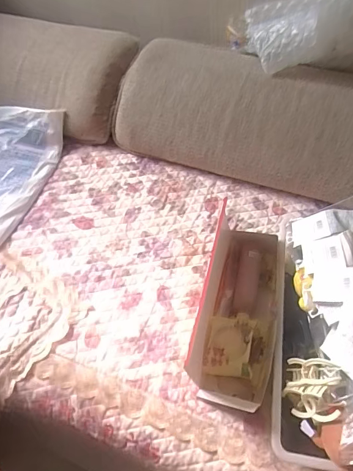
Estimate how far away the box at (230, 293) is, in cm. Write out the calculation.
Endpoints: (260, 233), (218, 405)
Physical size ≈ 37.8 cm
Size in pixels = √((260 − 218)² + (405 − 233)²) = 177 px
Focal length ≈ 370 px
Depth = focal length × physical size / size in pixels = 370 × 37.8 / 177 = 79.0 cm
